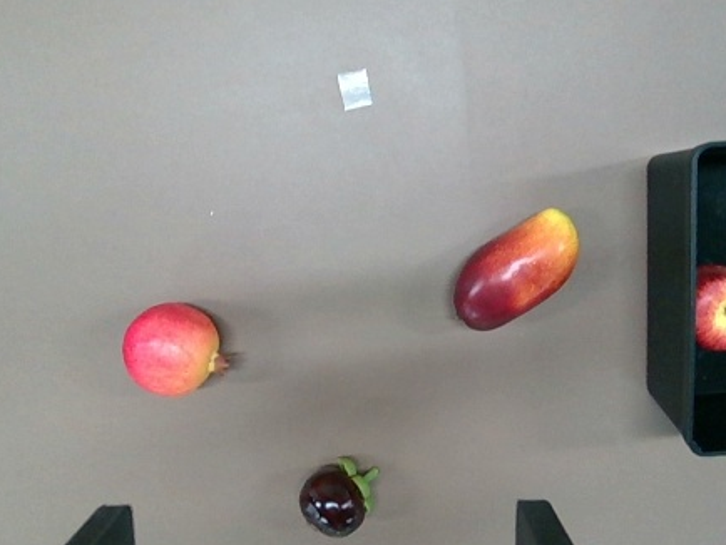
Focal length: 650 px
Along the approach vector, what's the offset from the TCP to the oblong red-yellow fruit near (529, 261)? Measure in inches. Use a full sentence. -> The approach-axis offset between the TCP and the oblong red-yellow fruit near (529, 261) is 14.0in.
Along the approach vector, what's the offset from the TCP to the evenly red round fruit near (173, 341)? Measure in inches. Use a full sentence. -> The approach-axis offset between the TCP and the evenly red round fruit near (173, 341) is 13.8in.
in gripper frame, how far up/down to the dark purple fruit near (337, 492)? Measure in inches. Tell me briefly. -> Go 6.3in down.
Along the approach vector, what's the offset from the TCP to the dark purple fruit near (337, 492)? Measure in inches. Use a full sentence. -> The approach-axis offset between the TCP and the dark purple fruit near (337, 492) is 15.0in.
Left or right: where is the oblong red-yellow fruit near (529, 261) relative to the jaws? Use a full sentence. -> To grasp the oblong red-yellow fruit near (529, 261), the jaws have to slide right.
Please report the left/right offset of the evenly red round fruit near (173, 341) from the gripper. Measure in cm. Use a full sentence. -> The lateral move that lines the hand up with the evenly red round fruit near (173, 341) is 14.7cm left.
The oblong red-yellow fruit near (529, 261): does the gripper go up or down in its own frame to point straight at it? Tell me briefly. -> Move up.
